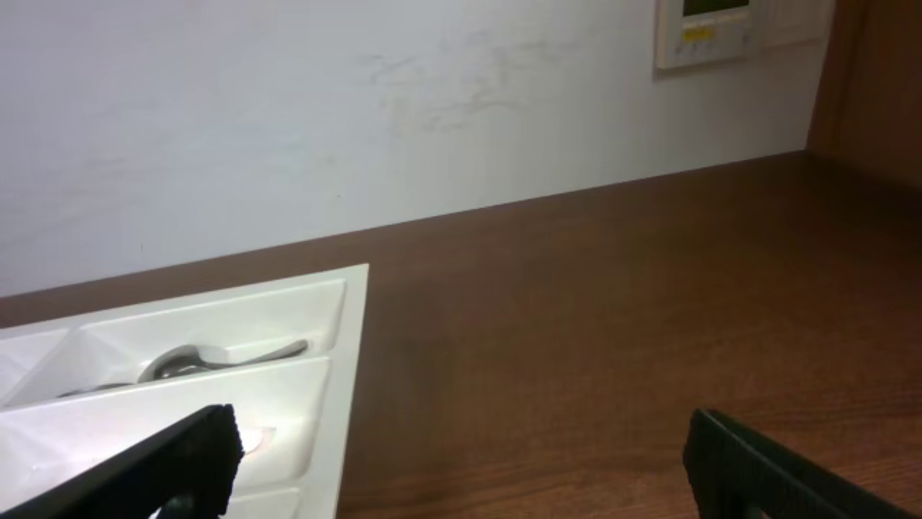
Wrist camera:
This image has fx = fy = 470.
Query: Left/right offset of the spoon at [180, 362] with respect to the end effector?
Result: 241 millimetres to the left
Query: How much further along its pointing direction must the tool tip go to reach the level of the spoon at [180, 362]?
Result: 255 millimetres
